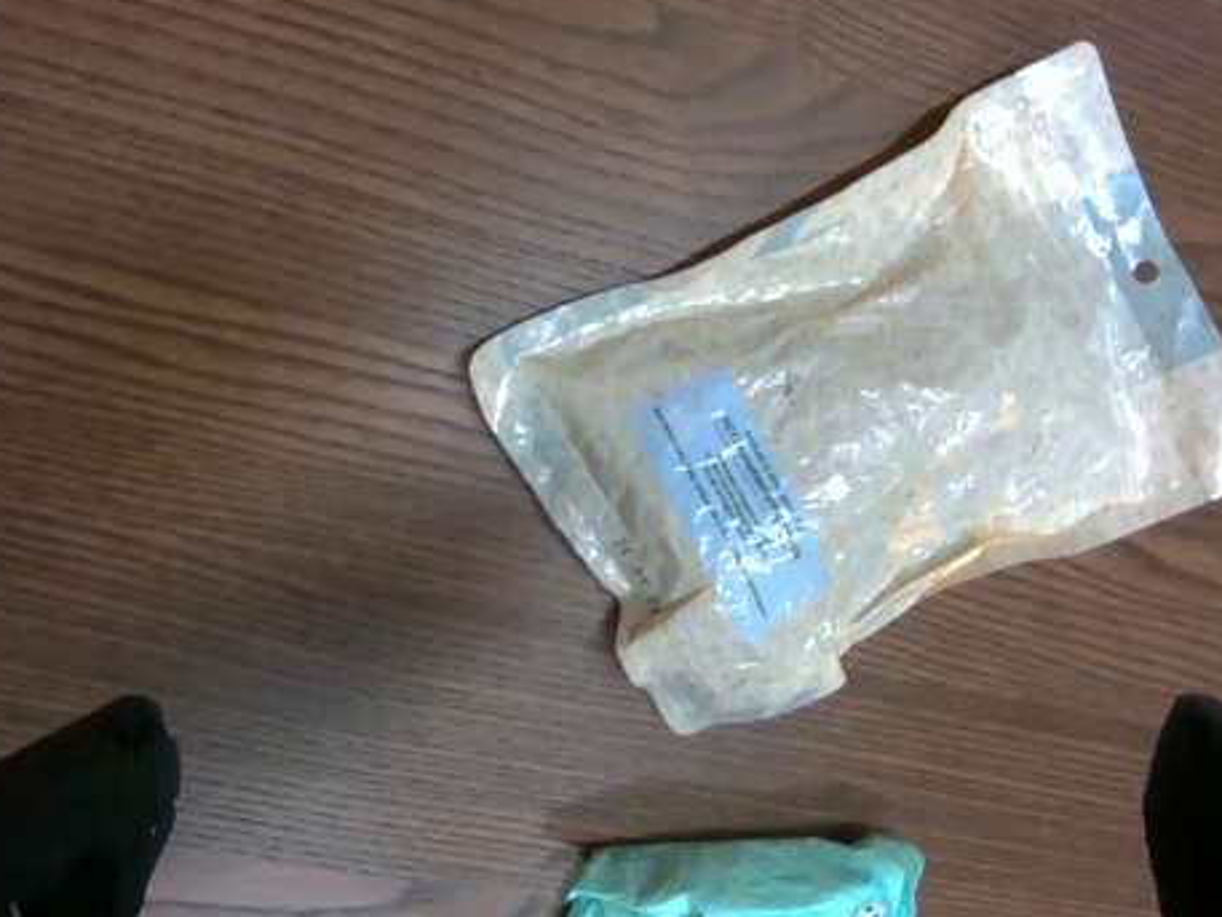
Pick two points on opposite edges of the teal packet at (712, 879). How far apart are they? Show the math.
Actual size ≈ 11.3 cm
Edge pixels: (578, 879), (918, 879)
Size in pixels = 918 - 578 = 340 px
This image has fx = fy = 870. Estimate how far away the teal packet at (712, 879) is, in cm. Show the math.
Distance from the camera = focal length * actual size / size in pixels = 870 * 11.3 / 340 = 28.9 cm
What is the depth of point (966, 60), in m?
0.296
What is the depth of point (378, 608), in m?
0.263
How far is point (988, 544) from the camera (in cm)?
28.5
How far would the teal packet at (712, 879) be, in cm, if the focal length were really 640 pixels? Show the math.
Distance from the camera = focal length * actual size / size in pixels = 640 * 11.3 / 340 = 21.3 cm
